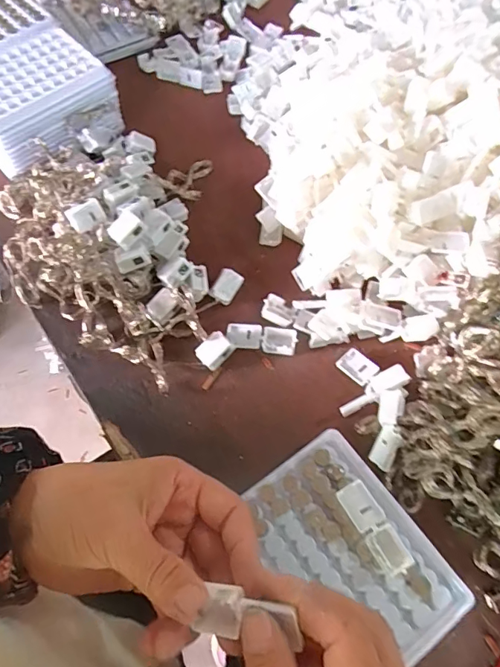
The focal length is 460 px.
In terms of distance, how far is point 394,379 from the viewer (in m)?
0.334

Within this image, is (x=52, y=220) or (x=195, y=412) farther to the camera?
(x=52, y=220)

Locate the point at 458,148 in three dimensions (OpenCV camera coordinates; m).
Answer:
(0.167, -0.148, 0.370)

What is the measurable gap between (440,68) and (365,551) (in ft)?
1.257

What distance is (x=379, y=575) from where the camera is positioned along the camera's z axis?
28.6 cm

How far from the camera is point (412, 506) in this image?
31.3cm

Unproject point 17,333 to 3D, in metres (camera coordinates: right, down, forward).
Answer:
(-0.597, 0.001, 1.189)

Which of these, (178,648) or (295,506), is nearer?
(178,648)

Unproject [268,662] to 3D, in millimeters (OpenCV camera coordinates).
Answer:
(7, 132, 185)

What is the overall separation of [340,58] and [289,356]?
30.0 cm

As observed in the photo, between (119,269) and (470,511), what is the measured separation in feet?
1.035

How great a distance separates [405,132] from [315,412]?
0.249 metres

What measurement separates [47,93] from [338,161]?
0.894 feet

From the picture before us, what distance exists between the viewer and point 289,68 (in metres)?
0.484

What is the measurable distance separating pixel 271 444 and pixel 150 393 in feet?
0.334

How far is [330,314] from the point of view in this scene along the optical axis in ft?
1.210

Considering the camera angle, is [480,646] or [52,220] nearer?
[480,646]

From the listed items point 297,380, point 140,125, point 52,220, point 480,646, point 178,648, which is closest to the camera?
point 178,648

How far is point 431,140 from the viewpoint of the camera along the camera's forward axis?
380 millimetres

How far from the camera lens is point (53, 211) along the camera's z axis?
0.404m

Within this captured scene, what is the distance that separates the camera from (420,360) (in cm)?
35.2

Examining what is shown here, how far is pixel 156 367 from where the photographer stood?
1.184ft

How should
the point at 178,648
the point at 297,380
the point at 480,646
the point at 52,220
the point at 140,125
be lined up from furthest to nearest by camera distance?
the point at 140,125 > the point at 52,220 > the point at 297,380 > the point at 480,646 > the point at 178,648
